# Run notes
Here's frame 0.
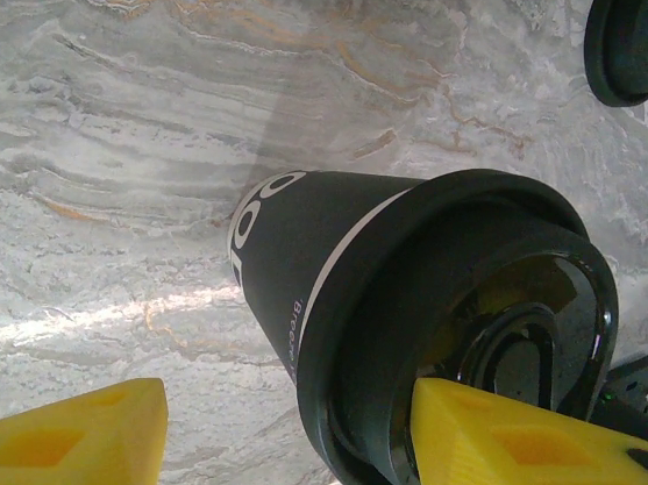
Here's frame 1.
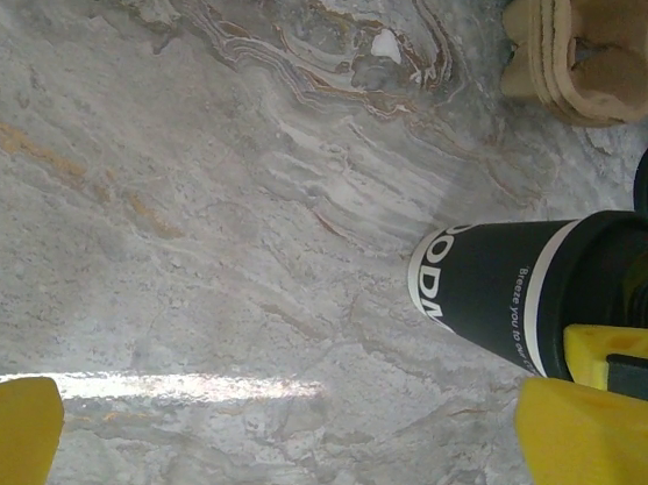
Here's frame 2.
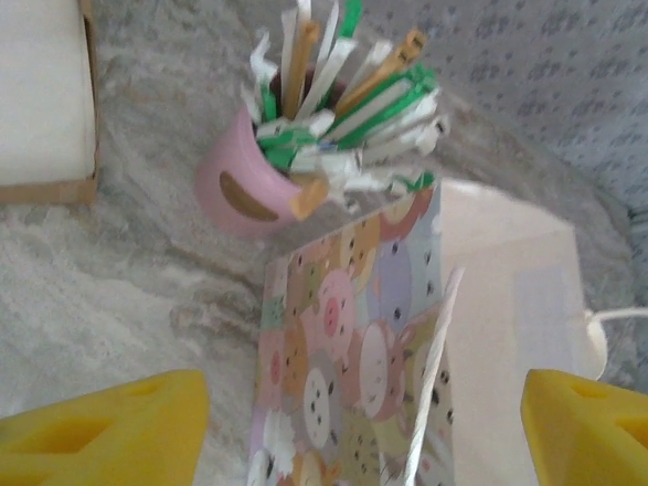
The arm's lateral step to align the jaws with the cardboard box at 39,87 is 10.3 inches left.
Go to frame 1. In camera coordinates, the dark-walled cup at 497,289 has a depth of 8.2 inches.
